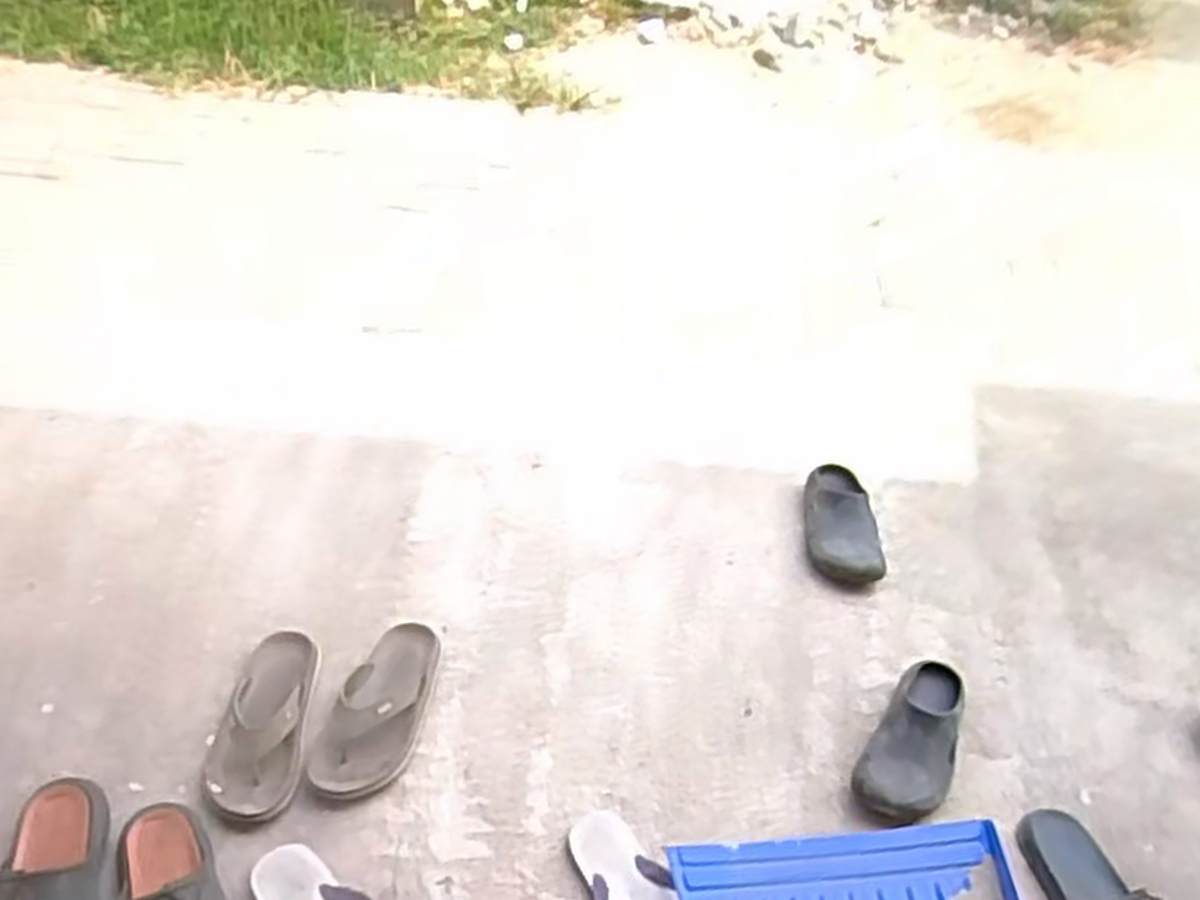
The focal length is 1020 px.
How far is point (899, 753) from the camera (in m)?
1.250
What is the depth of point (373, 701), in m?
1.274
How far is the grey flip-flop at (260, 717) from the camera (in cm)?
127.3
